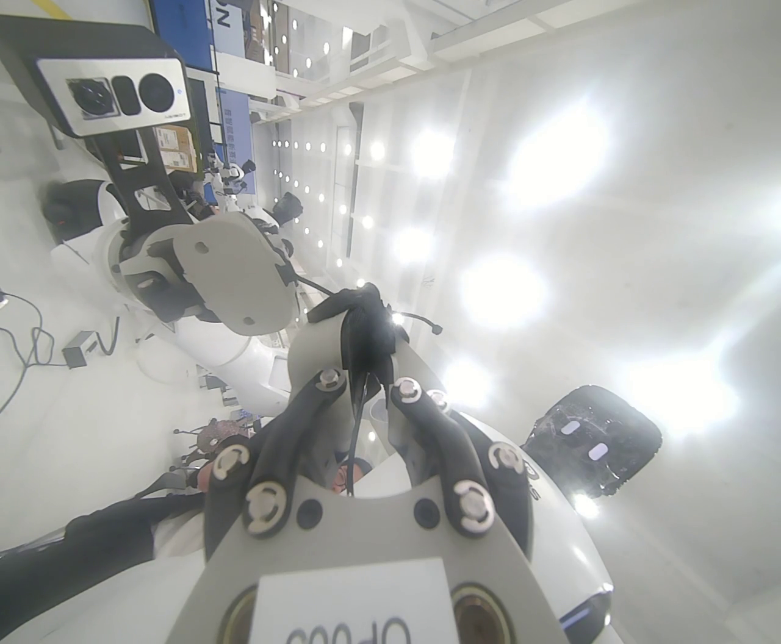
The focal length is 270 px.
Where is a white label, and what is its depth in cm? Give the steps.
Pixel: (399, 602)
Opposite edges: (256, 601), (450, 601)
Size in the image = 450 - 256 = 194 px
Real size ~ 3.6 cm
Depth = focal length * real size / size in the image = 270 * 3.6 / 194 = 5.0 cm
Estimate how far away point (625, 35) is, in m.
2.79
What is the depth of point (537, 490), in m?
0.36
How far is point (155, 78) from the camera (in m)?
0.14
